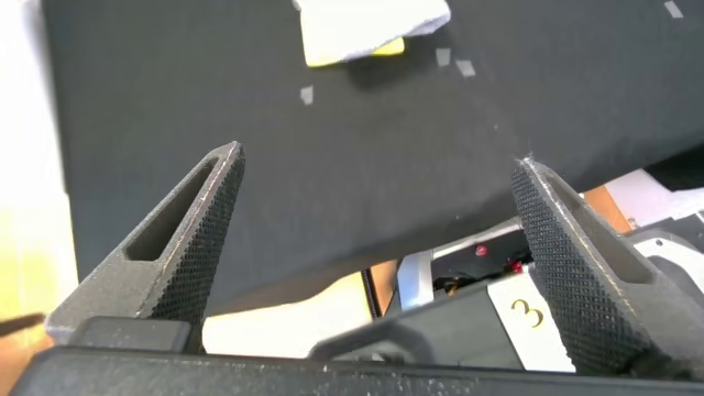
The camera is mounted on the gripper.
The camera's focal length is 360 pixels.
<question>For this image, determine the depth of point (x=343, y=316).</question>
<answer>about 43.7 cm</answer>
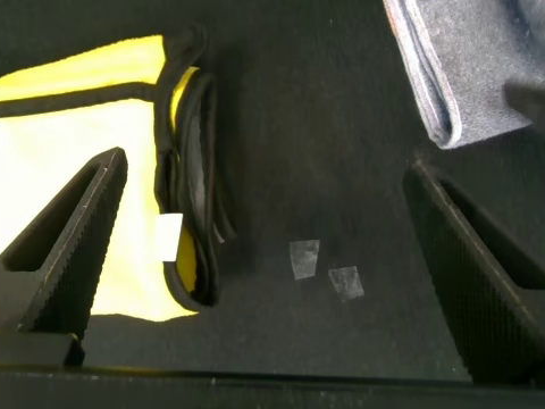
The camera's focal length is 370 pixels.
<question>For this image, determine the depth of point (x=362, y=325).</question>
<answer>about 27.8 cm</answer>
